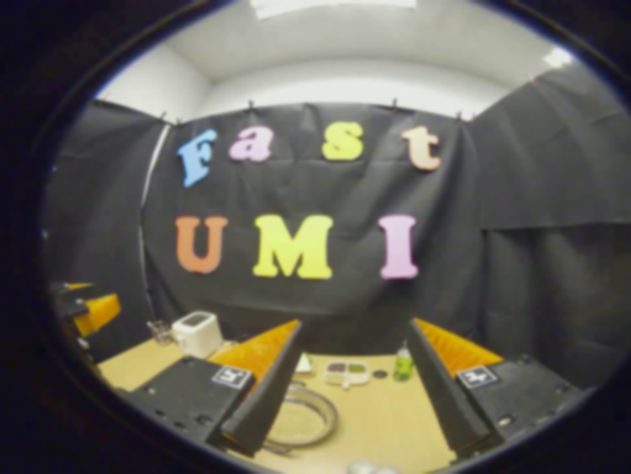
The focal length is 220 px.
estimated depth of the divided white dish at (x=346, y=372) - 59.9 cm.
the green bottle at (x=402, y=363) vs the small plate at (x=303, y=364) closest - The green bottle.
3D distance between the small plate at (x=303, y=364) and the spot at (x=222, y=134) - 125.7 cm.
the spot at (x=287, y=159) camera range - 97.8 cm.
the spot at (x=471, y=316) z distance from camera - 76.1 cm.
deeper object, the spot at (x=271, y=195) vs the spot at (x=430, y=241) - The spot at (x=271, y=195).
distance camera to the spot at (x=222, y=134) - 92.8 cm.
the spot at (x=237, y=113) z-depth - 95.6 cm.
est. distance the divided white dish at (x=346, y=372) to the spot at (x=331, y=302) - 36.4 cm.
